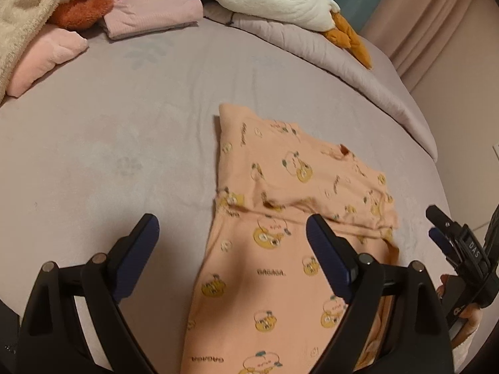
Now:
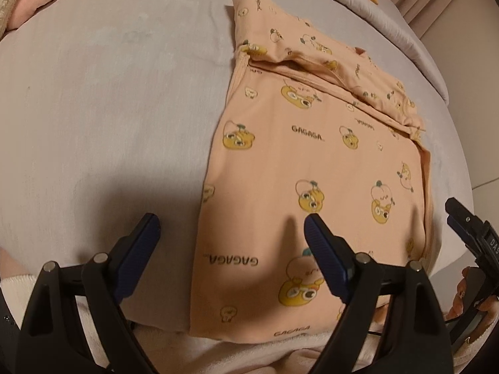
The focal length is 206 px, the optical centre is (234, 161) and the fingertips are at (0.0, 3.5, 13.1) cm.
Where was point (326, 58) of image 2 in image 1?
[299, 197]
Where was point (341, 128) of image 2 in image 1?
[304, 258]
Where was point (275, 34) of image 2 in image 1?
[256, 170]
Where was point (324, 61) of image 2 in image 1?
[298, 200]
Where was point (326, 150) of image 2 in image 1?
[286, 283]
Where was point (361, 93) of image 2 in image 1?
[332, 217]
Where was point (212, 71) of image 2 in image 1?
[195, 216]
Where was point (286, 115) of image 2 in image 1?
[254, 260]
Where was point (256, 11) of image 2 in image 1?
[240, 146]
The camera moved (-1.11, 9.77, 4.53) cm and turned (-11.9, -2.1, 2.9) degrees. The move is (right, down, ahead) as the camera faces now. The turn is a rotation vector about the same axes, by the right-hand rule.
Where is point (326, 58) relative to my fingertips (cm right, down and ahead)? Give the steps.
Match in image 1: (299, 197)
Lens distortion: too large to triangulate
Estimated depth ≈ 18.0 cm
Right of the camera ≈ 9.6 cm
Down from the camera ≈ -10.9 cm
Offset = (right, down, depth) - fingertips = (9.6, -10.9, 18.0) - (0.0, 3.5, 13.1) = (9.6, -14.4, 4.9) cm
If I closed now, would that point be between the fingertips? no
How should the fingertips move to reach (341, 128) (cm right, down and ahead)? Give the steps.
Match in image 1: (304, 258)
Lens distortion: too large to triangulate
Estimated depth ≈ 18.4 cm
Right of the camera ≈ 10.7 cm
Down from the camera ≈ -3.4 cm
Offset = (right, down, depth) - fingertips = (10.7, -3.4, 18.4) - (0.0, 3.5, 13.1) = (10.7, -6.9, 5.3) cm
If I closed now, would that point be between the fingertips? no
